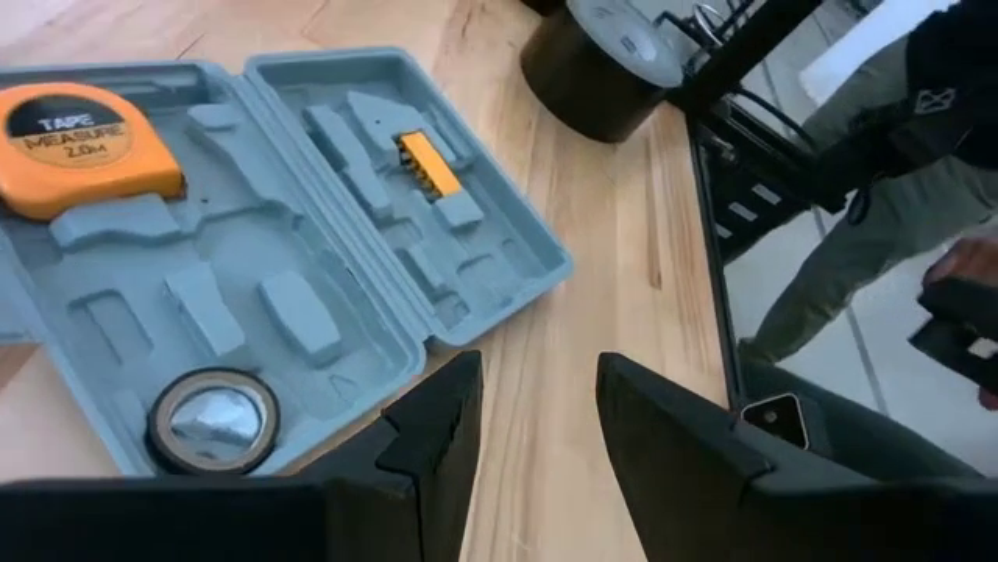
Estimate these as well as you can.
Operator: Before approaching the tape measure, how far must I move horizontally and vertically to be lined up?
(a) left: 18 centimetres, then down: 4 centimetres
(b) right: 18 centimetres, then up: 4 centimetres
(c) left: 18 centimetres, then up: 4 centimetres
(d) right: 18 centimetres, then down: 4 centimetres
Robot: c
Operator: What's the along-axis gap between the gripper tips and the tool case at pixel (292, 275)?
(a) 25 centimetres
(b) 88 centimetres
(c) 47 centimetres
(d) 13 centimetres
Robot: d
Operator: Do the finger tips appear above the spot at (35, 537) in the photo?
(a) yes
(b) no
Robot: a
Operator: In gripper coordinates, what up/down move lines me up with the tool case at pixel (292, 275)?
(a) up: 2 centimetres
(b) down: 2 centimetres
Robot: b
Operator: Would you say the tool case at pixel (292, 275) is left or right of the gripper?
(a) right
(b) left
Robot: b
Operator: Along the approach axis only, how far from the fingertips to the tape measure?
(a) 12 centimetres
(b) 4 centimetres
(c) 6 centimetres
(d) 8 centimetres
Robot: a
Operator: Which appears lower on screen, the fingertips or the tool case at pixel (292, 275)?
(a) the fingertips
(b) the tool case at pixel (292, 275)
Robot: a
